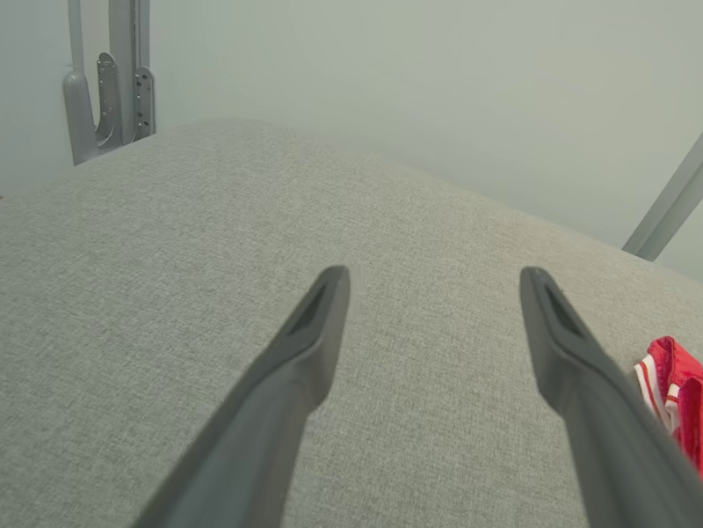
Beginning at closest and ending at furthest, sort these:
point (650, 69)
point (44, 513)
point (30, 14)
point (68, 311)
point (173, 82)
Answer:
point (44, 513) → point (68, 311) → point (650, 69) → point (30, 14) → point (173, 82)

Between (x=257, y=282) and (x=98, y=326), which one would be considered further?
(x=257, y=282)

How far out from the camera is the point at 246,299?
26.7 centimetres

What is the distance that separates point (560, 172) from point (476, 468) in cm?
63.3

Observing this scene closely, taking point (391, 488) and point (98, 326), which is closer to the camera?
point (391, 488)

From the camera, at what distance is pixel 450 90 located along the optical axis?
694 millimetres

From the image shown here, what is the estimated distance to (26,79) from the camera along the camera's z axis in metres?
0.669

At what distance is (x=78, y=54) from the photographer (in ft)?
2.418

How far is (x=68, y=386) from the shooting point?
212 millimetres

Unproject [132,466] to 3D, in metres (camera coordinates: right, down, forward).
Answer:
(-0.089, 0.083, 0.191)

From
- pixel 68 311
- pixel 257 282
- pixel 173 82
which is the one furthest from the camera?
pixel 173 82

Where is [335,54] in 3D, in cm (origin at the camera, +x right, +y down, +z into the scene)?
(-2.5, -35.5, 72.8)

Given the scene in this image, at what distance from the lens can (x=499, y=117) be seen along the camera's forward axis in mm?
688

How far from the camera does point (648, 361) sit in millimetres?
261

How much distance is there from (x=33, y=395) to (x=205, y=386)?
69 mm

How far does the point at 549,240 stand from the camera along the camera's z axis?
1.333 feet

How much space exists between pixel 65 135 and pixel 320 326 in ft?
2.837

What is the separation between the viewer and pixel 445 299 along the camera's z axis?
0.295m

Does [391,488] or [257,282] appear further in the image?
[257,282]

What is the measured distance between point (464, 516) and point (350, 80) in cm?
70.2

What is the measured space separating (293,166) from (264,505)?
1.237 feet

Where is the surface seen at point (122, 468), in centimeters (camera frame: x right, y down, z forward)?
(-9.2, 8.3, 19.0)

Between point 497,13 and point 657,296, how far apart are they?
1.592ft
